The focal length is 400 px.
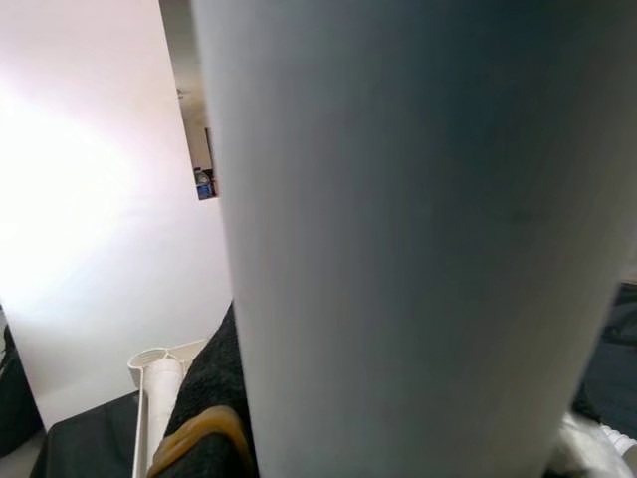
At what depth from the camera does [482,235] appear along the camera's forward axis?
0.049 metres

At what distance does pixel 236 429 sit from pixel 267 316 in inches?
0.76

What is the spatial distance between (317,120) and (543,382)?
0.167 feet

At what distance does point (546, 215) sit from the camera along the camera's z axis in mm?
49

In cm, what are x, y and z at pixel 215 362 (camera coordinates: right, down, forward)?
(-1.8, 2.2, 6.9)

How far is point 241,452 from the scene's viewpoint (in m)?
0.063

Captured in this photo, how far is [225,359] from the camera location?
0.070 metres

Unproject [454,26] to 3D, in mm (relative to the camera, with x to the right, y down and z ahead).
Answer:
(15, -22, 43)

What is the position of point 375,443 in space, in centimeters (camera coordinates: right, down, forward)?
(0.9, 3.2, 6.2)

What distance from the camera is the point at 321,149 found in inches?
1.99

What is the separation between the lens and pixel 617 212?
0.169 ft

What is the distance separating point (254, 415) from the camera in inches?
2.65

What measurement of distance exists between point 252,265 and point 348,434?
1.19 inches

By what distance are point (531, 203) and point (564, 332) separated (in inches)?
0.87

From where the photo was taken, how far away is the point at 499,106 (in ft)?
0.147

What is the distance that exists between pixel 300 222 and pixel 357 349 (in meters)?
0.020

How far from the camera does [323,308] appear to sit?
0.184 feet
